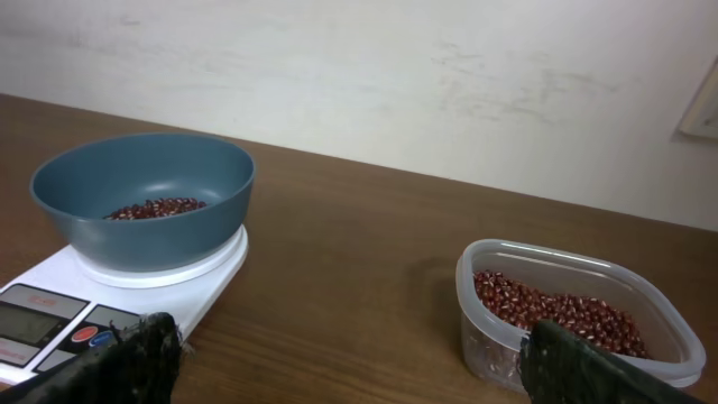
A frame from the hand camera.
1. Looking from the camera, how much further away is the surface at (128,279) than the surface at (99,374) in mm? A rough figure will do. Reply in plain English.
The surface at (128,279) sits 222 mm further back.
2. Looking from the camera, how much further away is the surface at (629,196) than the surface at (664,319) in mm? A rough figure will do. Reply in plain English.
The surface at (629,196) sits 301 mm further back.
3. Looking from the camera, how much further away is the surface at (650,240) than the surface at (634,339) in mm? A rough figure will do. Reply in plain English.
The surface at (650,240) sits 236 mm further back.
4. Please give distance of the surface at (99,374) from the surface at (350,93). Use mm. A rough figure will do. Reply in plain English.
Around 570 mm, point to point.
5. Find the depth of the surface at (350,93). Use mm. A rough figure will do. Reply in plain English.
Around 596 mm.
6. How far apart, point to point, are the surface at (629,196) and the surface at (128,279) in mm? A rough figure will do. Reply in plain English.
They're about 679 mm apart.
